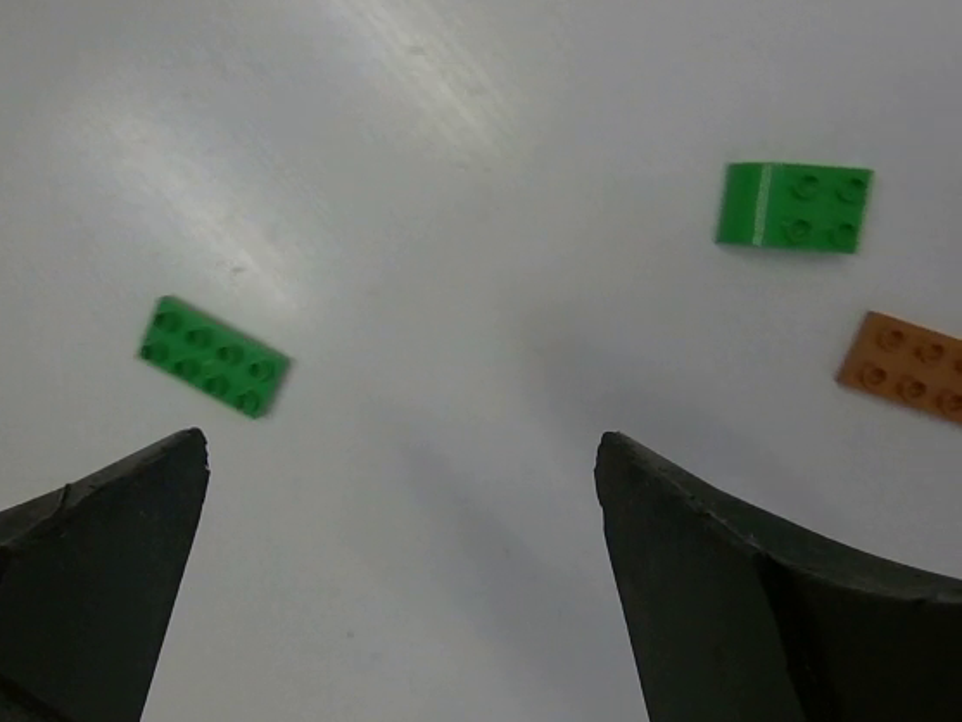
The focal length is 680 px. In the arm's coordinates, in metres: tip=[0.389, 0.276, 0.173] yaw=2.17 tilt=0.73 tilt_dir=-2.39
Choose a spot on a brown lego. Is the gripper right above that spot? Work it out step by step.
Brown lego: at (898, 361)
Where the gripper would land: (461, 348)
Error right in the image ≈ 0.178 m
Error up in the image ≈ -0.002 m
Image right, in the arm's axes = (cos(yaw), sin(yaw)) = (cos(2.17), sin(2.17)) = (-0.564, 0.826)
Image up, in the arm's axes = (-sin(yaw), cos(yaw)) = (-0.826, -0.564)
Move = error right * image right + error up * image up = 0.178 * (-0.564, 0.826) + (-0.002) * (-0.826, -0.564) = (-0.099, 0.148) m
Target = tip + move = (0.389, 0.276) + (-0.099, 0.148) = (0.290, 0.424) m
Length of the move = sqrt((-0.099)^2 + 0.148^2) = 0.178 m
Lined up (within 0.02 m)? 0.178 >= 0.02, so no
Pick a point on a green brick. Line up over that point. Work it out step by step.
Green brick: at (189, 344)
Where the gripper would land: (461, 348)
Error right in the image ≈ -0.125 m
Error up in the image ≈ 0.000 m
Image right, in the arm's axes = (cos(yaw), sin(yaw)) = (cos(2.17), sin(2.17)) = (-0.564, 0.826)
Image up, in the arm's axes = (-sin(yaw), cos(yaw)) = (-0.826, -0.564)
Move = error right * image right + error up * image up = -0.125 * (-0.564, 0.826) + 0.000 * (-0.826, -0.564) = (0.070, -0.103) m
Target = tip + move = (0.389, 0.276) + (0.070, -0.103) = (0.459, 0.173) m
Length of the move = sqrt(0.070^2 + (-0.103)^2) = 0.125 m
Lined up to begin with (within 0.02 m)? 0.125 >= 0.02, so no
